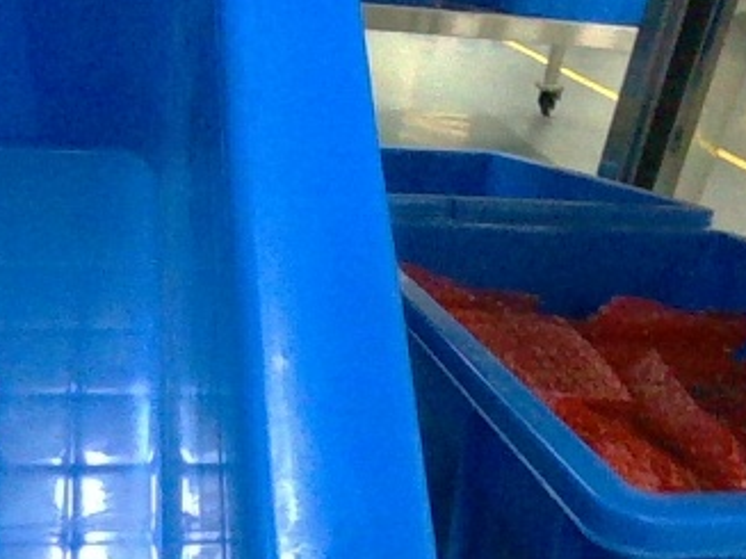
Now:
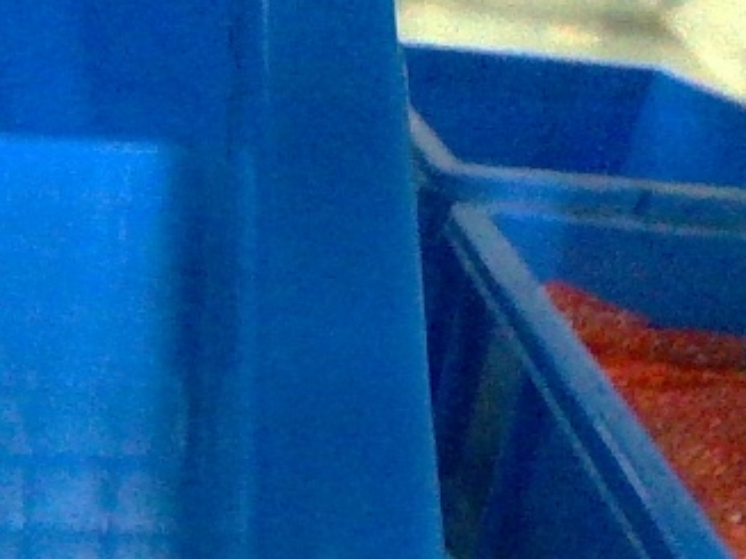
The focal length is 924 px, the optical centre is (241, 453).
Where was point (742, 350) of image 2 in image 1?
[531, 303]
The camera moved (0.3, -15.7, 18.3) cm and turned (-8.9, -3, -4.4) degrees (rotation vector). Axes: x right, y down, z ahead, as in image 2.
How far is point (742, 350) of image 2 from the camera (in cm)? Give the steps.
Match in image 1: (531, 303)
Lens distortion: small
Corrected for the turn = (531, 303) rotated by (8.9, 3, 4.4) degrees = (614, 173)
Shift in y = 173 - 350 = -177 px
Pixels from centre = 173 - 453 = -280 px
Depth = (focal length * move down - pixels from centre * move ahead) / shift = (924 * (-15.7) - (-280) * 18.3) / (-177) = (-14506.8 - (-5124)) / (-177) = -9382.8 / (-177) = 53.0 cm
